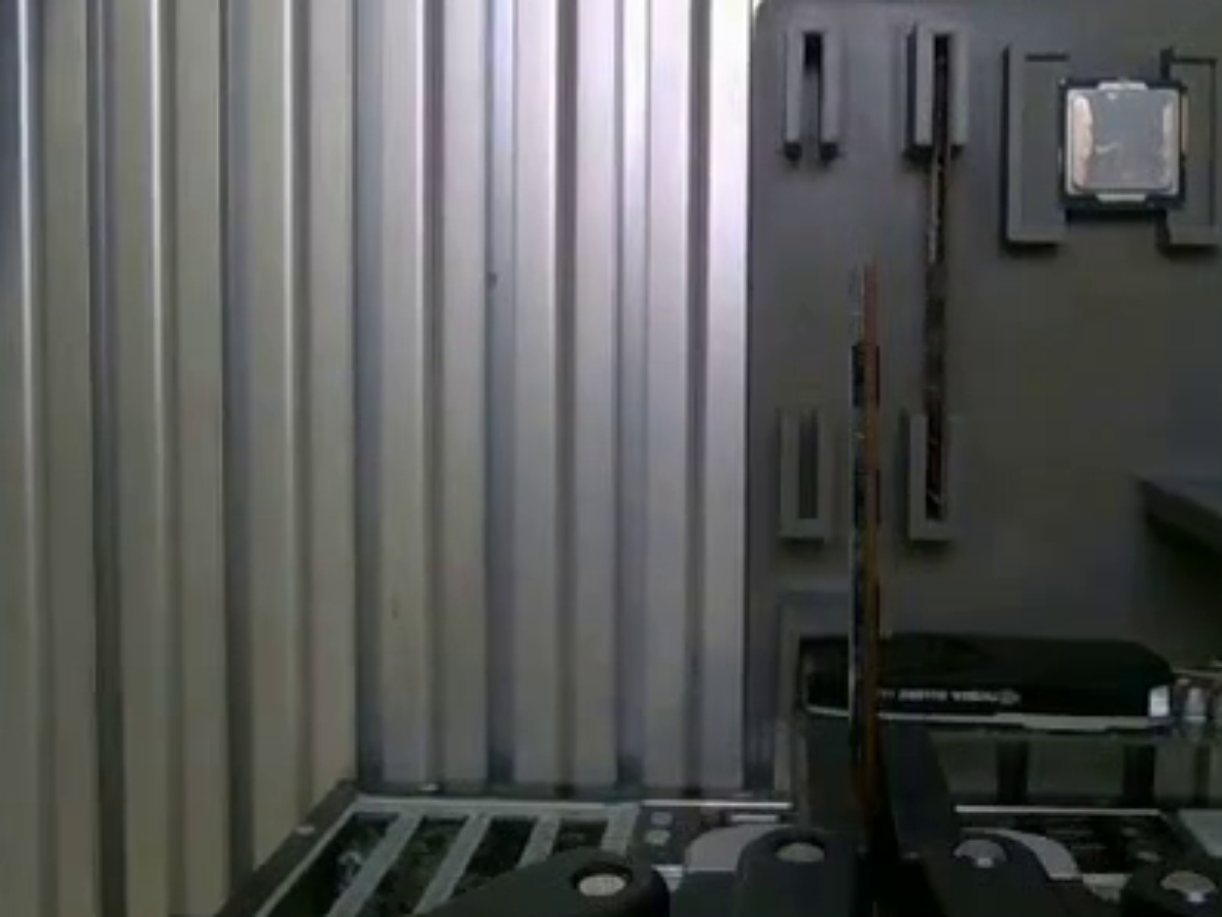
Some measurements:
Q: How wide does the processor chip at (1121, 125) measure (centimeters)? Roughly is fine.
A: 3 cm
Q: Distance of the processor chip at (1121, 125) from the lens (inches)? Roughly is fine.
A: 13 in
